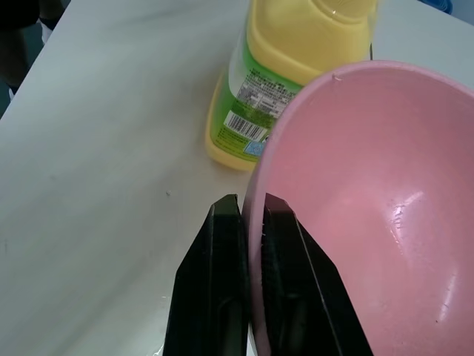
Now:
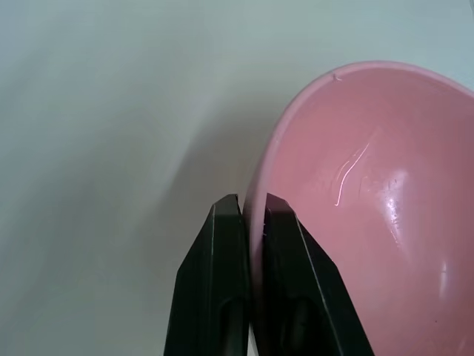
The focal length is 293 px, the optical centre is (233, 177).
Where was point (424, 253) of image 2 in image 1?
out of view
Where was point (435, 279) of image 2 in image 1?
out of view
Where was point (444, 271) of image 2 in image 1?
out of view
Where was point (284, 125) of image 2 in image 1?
moved
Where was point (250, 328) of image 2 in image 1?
on the gripper
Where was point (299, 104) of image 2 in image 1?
moved
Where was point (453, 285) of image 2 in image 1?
out of view
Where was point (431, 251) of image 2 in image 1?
out of view
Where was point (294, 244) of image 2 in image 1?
on the gripper
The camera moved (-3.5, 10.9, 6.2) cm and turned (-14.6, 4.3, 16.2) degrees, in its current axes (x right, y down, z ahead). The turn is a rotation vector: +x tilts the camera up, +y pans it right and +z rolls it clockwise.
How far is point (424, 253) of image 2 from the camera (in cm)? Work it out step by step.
Match in image 1: out of view, so can't triangulate
Depth by eye ≈ 14.5 cm
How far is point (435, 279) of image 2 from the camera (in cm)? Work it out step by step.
Match in image 1: out of view, so can't triangulate
Depth by eye ≈ 14.3 cm
